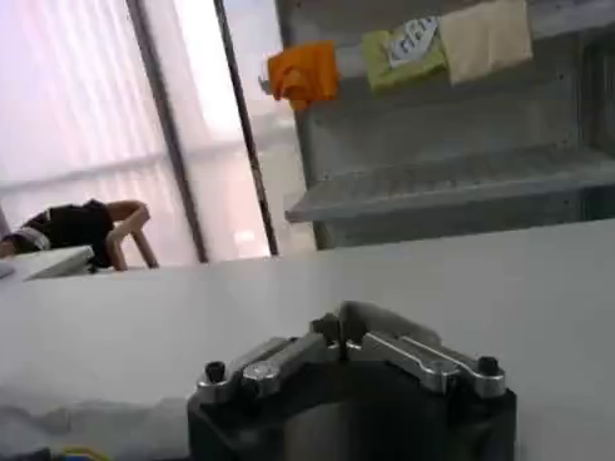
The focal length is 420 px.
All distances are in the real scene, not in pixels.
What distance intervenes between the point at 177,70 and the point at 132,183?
607 millimetres

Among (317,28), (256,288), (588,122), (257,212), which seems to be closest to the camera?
(256,288)

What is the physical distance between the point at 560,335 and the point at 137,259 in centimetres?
208.4

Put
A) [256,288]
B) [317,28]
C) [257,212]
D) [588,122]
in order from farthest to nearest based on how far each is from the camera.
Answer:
[257,212], [317,28], [588,122], [256,288]

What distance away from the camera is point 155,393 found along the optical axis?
363mm

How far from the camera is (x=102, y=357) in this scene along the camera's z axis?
45.1 centimetres

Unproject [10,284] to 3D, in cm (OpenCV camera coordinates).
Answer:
(-56.9, 10.5, 81.6)

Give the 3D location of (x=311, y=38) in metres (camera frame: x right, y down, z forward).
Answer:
(0.015, -0.668, 1.453)

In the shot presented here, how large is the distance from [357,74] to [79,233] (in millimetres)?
1448

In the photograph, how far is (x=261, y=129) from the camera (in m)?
1.667

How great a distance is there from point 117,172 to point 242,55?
887 mm

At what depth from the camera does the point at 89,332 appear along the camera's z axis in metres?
0.522

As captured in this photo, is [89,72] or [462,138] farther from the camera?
[89,72]

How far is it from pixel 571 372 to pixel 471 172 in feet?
3.270

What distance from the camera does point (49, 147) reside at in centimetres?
217.6

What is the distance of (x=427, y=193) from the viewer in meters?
1.086

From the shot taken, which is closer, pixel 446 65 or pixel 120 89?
pixel 446 65

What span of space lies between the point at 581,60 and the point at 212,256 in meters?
1.691

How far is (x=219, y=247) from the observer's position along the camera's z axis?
2.056 meters

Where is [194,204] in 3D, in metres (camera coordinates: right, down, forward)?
(-0.539, -0.123, 2.028)

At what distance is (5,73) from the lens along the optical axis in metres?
2.116

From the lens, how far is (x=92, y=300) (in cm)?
63.5

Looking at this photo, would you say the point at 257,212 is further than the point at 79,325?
Yes
